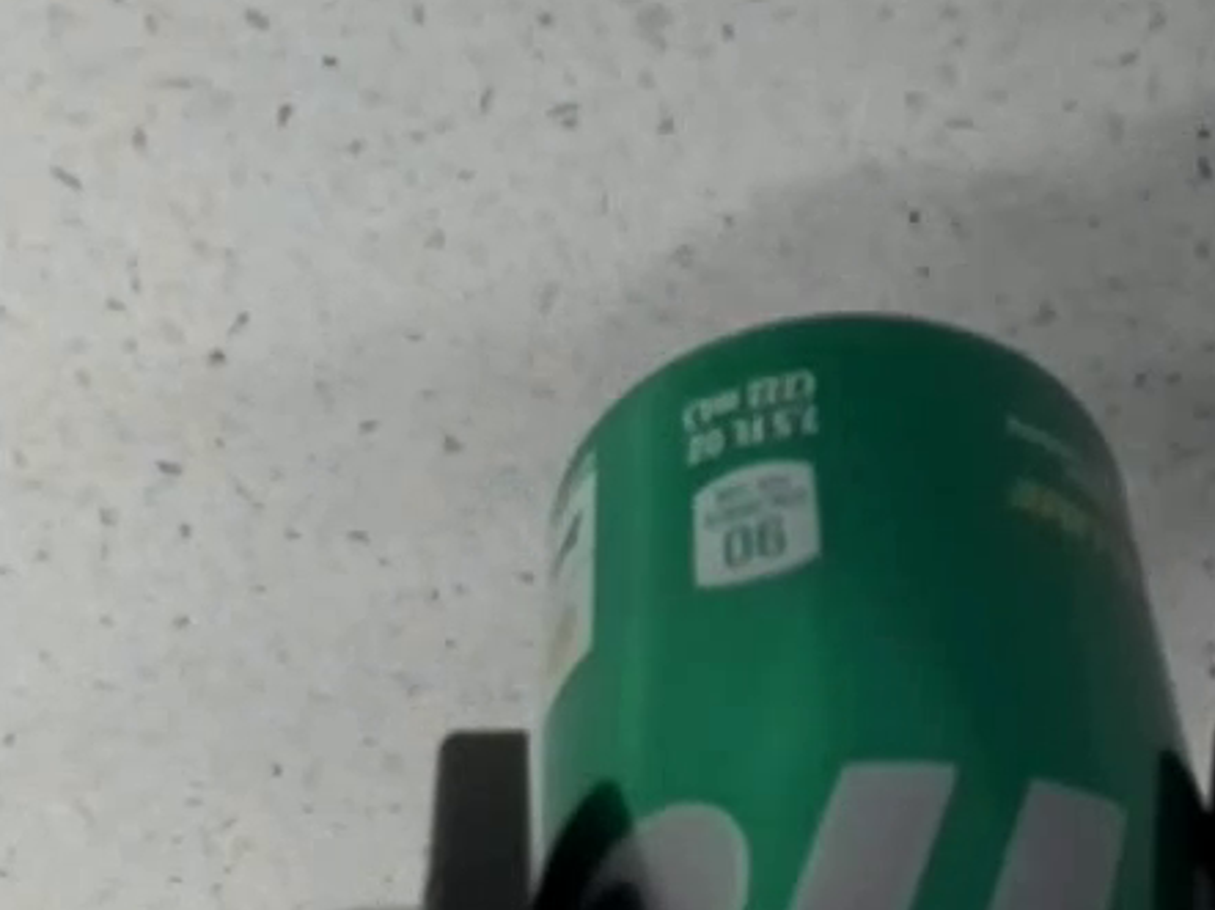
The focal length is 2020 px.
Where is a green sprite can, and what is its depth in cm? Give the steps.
Pixel: (872, 617)
Edge pixels: (621, 866), (1182, 757)
Apparent size = sqrt((1182 - 621)^2 + (866 - 757)^2) = 571 px
Actual size ≈ 4.7 cm
Distance from the camera = focal length * actual size / apparent size = 2020 * 4.7 / 571 = 16.6 cm
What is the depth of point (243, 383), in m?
0.271
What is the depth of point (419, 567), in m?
0.291
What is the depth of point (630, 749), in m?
0.160
